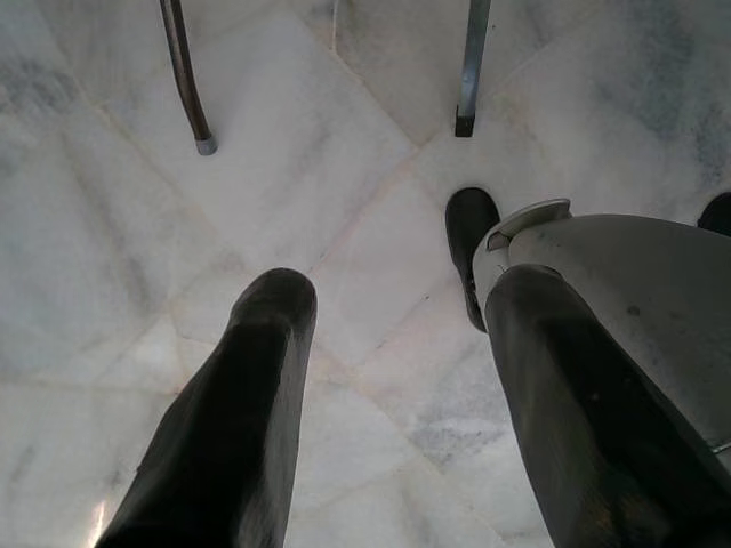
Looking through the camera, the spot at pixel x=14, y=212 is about 666 mm away.
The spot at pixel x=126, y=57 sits 602 mm from the camera.
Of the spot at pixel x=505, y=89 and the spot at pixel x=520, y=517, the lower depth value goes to the spot at pixel x=505, y=89.
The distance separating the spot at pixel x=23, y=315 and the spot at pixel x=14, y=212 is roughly 159 mm.
